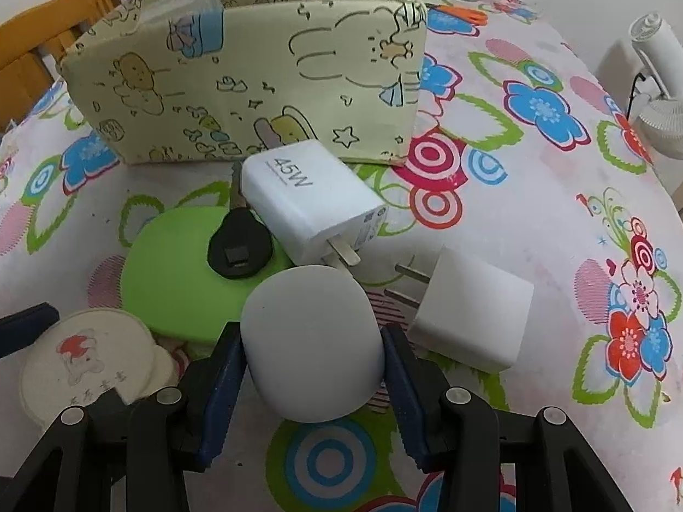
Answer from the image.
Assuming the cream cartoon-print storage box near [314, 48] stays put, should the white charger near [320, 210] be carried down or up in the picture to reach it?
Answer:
up
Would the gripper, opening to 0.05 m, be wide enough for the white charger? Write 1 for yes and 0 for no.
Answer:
0
